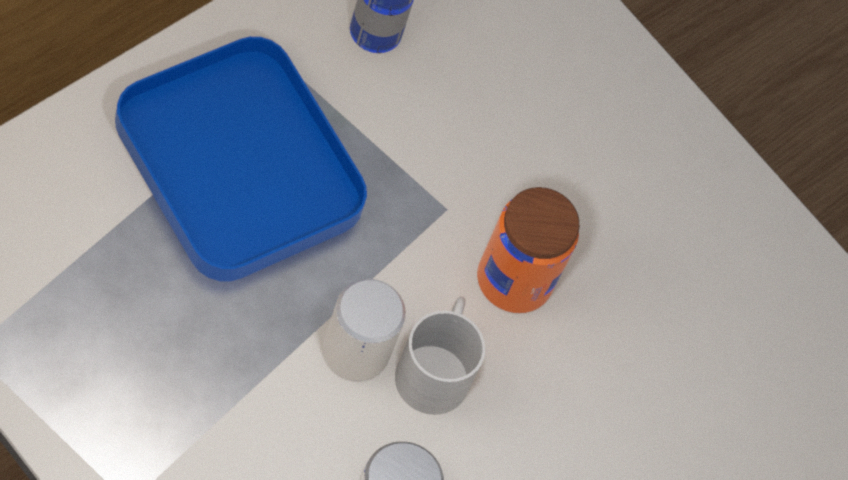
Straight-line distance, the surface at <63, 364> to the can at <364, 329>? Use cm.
33
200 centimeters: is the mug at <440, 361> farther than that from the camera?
yes
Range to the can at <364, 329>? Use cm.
263
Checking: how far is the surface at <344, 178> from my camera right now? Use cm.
283
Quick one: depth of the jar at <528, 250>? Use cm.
267
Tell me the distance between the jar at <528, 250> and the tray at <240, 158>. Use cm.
36
